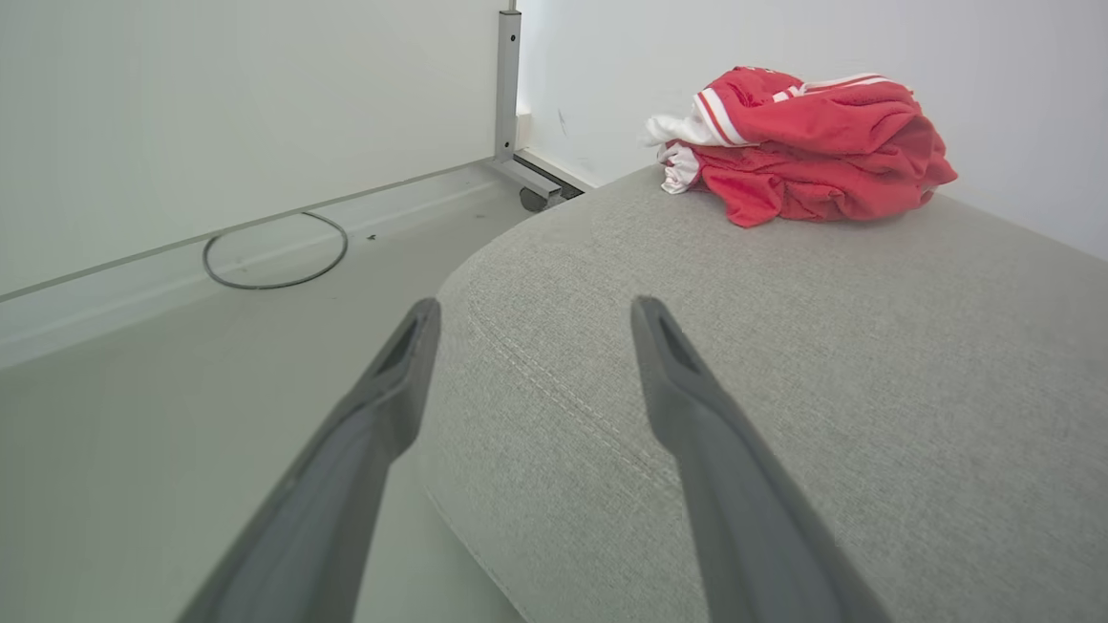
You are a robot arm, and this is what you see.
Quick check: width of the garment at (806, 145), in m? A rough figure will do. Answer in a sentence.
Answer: To fit around the garment at (806, 145), the fingers should spread 0.12 m.
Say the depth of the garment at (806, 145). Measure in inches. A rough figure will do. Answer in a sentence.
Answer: The garment at (806, 145) appears at a camera distance of 13 in.
